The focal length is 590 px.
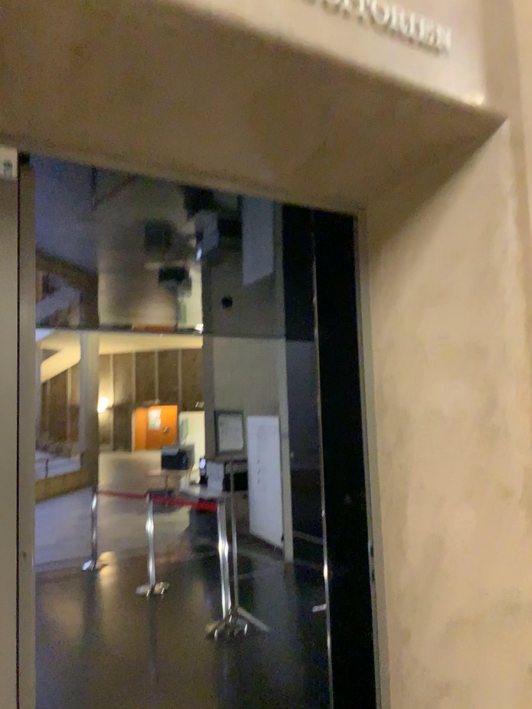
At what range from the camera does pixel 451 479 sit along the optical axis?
87.4 inches

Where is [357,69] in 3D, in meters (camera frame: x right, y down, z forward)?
(0.28, -0.84, 1.79)

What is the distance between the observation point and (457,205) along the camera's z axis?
7.39 feet

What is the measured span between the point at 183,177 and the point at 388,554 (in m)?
1.69

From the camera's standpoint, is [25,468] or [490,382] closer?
[25,468]

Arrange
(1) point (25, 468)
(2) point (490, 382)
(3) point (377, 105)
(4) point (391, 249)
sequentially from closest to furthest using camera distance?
(1) point (25, 468) < (3) point (377, 105) < (2) point (490, 382) < (4) point (391, 249)

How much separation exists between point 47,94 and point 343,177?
117 cm

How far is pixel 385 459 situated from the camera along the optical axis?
2422 mm

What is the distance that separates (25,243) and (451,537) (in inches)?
72.1

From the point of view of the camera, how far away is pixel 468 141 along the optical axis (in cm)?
220

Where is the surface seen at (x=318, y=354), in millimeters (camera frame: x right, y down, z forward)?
(256, 37, 2799)

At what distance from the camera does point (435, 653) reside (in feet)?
7.37

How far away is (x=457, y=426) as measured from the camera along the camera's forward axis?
222 centimetres

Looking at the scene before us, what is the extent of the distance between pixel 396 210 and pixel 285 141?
61 cm

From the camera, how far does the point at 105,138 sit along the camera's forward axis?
1916 millimetres

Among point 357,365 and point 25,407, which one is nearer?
point 25,407

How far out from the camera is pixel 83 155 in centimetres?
195

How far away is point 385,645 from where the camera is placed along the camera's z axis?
7.98ft

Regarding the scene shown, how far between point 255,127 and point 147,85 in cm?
41

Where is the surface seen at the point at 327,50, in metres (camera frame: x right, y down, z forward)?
(0.18, -0.87, 1.73)

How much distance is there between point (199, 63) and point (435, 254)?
3.78 ft

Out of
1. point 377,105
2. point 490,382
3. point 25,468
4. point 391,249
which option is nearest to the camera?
point 25,468

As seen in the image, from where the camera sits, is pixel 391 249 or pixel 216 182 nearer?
pixel 216 182
